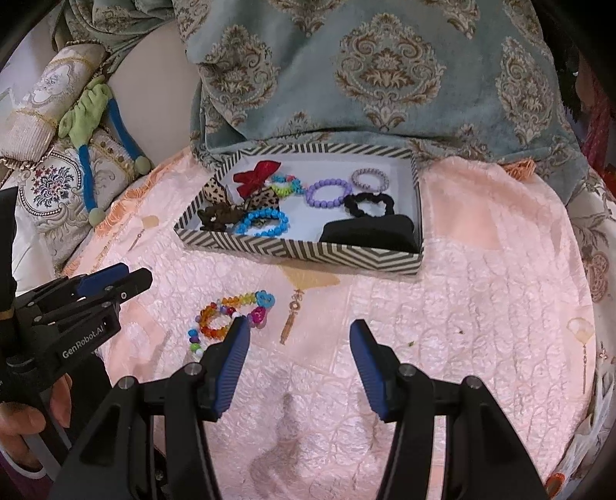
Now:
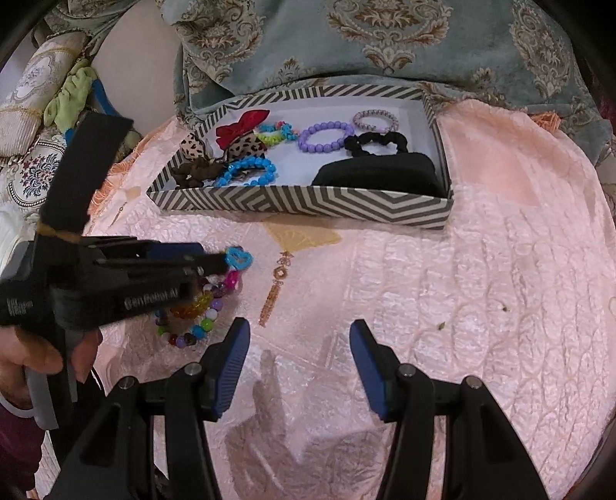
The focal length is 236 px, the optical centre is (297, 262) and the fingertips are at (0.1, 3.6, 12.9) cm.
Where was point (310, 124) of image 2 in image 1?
[316, 179]
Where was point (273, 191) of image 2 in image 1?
[290, 243]
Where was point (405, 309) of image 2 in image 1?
[385, 332]
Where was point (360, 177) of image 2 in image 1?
[355, 236]
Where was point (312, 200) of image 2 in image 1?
[319, 252]
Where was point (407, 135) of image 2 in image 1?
[394, 195]
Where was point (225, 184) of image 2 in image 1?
[245, 230]
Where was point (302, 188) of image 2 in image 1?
[313, 243]
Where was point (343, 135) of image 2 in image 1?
[343, 193]
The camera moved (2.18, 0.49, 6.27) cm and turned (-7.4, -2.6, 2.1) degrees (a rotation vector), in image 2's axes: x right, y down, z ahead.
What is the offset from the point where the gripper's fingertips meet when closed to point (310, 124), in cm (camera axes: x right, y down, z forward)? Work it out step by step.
Same point in image 1: (316, 179)
Lens distortion: too large to triangulate
Estimated depth ≈ 27.6 cm
Right of the camera ≈ 1.7 cm
Down from the camera ≈ -18.5 cm
From the fingertips = (right, down, depth) − fingertips = (1.7, -18.5, 27.6) − (0.1, 3.6, 12.9) = (1.6, -22.1, 14.7) cm
Would closing now pinch that exact spot? no
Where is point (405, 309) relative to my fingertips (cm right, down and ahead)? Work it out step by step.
Same point in image 1: (385, 332)
Lens distortion: too large to triangulate
Estimated depth ≈ 13.7 cm
Right of the camera ≈ 6.9 cm
Down from the camera ≈ 3.0 cm
From the fingertips = (right, down, depth) − fingertips = (6.9, 3.0, 13.7) − (0.1, 3.6, 12.9) = (6.8, -0.6, 0.8) cm
Would closing now pinch that exact spot? no
